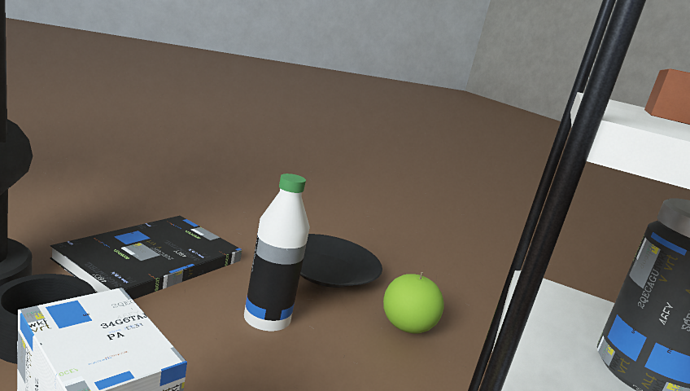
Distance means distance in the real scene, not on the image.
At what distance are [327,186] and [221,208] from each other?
328 millimetres

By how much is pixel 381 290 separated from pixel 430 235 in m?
0.300

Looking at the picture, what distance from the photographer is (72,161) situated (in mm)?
1042

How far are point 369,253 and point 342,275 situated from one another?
0.247ft

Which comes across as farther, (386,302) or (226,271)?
(226,271)

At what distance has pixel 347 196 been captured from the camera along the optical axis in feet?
3.930

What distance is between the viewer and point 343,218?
1059 millimetres

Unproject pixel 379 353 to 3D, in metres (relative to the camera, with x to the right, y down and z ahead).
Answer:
(0.043, 0.197, 0.647)

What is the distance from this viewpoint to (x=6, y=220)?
0.600 metres

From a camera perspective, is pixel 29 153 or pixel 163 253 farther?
pixel 163 253

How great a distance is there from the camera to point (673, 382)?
1.068 feet

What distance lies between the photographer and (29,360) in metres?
0.324

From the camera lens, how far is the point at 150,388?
308 mm

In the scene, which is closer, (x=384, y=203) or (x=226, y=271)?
(x=226, y=271)

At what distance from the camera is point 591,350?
0.380 metres

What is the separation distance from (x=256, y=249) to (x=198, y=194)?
441mm

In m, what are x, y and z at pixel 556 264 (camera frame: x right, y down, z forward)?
(0.436, 0.142, 1.068)
